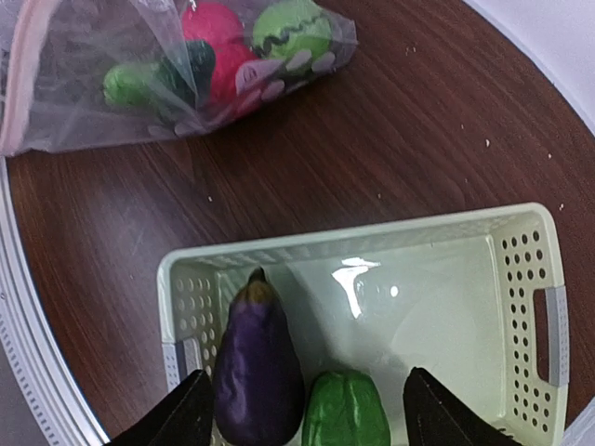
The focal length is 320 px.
1. Does the dark purple eggplant fall outside a 6cm radius around the gripper's fingertips? Yes or no?
yes
2. How should the gripper move sideways to line up with the pale green basket at pixel <520, 307>: to the left or to the right?
right
3. Would the gripper's fingertips pass the green pepper on a forward move of 3cm? Yes or no?
no
4. Imagine someone sliding the green pepper over to the pale green basket at pixel <520, 307>. Right or left, in the image?
right
5. The pale green basket at pixel <520, 307> won't move. To reach it, does the green pepper go up or down in the image?
up
6. gripper goes 6cm forward, fingertips past the pale green basket at pixel <520, 307>? Yes or no?
no
